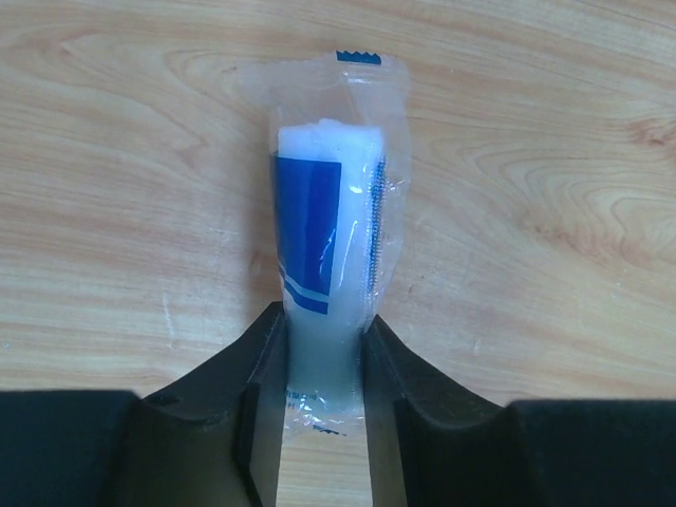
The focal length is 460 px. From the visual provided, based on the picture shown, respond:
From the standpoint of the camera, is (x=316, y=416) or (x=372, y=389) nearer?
(x=372, y=389)

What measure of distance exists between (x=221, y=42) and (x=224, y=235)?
57mm

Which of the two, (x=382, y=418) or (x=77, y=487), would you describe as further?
(x=382, y=418)

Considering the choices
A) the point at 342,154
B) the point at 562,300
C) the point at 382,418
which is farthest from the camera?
the point at 562,300

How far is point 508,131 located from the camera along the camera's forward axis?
143 mm

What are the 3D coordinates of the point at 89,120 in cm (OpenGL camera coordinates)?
(-7.4, 3.9, -13.3)

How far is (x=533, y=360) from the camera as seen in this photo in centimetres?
16.7

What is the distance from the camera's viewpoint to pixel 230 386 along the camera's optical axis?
80 millimetres

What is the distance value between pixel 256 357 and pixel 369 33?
0.097m

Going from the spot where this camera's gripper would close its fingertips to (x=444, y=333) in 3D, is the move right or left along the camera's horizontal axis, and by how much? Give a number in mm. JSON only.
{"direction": "right", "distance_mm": 42}

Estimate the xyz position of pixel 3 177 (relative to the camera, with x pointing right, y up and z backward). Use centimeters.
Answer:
(-10.2, 2.3, -13.5)

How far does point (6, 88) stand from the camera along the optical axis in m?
0.129

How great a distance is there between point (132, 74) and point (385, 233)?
0.089 m

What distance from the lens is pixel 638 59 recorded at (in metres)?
0.140

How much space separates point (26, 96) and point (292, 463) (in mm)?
151

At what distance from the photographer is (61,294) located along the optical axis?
14.6 cm

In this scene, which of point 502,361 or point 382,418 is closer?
point 382,418

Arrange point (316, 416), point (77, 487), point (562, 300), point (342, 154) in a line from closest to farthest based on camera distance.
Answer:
point (77, 487) → point (342, 154) → point (316, 416) → point (562, 300)

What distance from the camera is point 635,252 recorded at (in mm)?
158

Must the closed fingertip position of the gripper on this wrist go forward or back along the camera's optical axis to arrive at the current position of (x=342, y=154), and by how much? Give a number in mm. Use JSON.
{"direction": "back", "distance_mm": 40}

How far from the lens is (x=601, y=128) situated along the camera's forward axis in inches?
5.72

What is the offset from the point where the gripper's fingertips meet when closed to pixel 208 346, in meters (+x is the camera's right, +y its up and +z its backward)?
(-0.040, -0.012, -0.007)

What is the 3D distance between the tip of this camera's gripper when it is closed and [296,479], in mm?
72

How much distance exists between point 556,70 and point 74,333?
0.578 ft

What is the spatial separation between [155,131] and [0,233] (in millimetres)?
60

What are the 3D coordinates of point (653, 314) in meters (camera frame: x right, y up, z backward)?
(0.114, -0.022, -0.165)

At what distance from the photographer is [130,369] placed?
156 millimetres
